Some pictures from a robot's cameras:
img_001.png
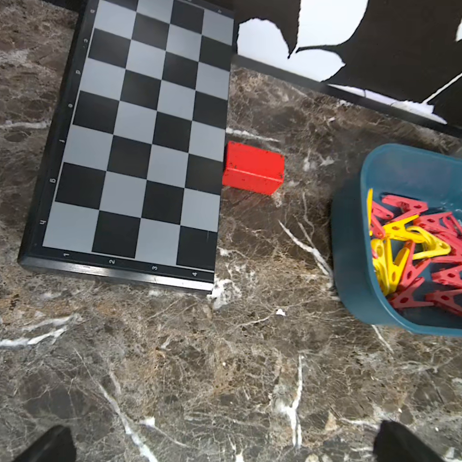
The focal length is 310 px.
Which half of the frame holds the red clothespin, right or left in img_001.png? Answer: right
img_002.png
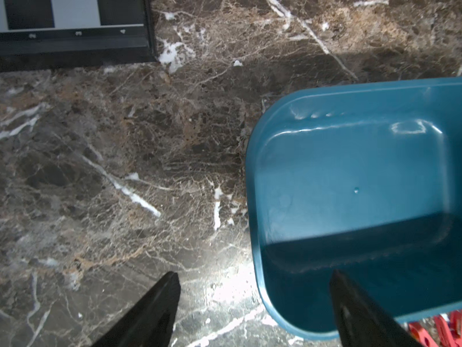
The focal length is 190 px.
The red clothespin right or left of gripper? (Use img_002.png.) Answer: right
